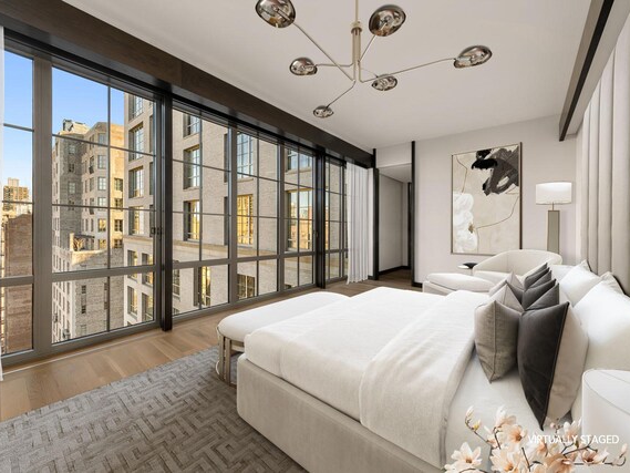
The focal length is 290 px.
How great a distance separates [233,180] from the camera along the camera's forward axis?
3.85m

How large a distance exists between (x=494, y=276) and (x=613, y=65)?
234 centimetres

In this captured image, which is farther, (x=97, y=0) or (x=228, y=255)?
(x=228, y=255)

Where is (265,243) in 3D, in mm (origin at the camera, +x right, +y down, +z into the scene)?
(-767, 99, 4418)

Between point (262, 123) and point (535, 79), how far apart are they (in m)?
3.22

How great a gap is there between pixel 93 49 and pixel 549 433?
350cm

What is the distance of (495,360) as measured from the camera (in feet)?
3.87

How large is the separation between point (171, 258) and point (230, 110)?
184cm

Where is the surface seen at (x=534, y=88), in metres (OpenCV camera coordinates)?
(2.62, -1.78, 3.58)

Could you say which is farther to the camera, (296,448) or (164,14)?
(164,14)

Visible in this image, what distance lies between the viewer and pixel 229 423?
164 centimetres

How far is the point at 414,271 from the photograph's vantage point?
570 centimetres

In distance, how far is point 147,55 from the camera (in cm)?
258

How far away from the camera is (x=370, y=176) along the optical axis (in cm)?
628

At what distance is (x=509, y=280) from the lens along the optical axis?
2.00 m

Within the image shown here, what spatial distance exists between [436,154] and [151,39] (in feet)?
15.3

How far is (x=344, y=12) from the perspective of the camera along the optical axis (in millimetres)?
2315

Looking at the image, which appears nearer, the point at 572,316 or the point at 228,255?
the point at 572,316

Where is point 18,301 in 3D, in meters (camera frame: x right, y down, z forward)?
(-2.35, 0.51, 2.22)

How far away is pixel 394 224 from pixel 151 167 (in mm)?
6040

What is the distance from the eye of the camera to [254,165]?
13.8 ft

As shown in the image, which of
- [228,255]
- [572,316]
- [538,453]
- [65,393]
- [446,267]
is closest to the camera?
[538,453]

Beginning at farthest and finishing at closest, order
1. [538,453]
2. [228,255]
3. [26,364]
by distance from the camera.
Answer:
[228,255], [26,364], [538,453]
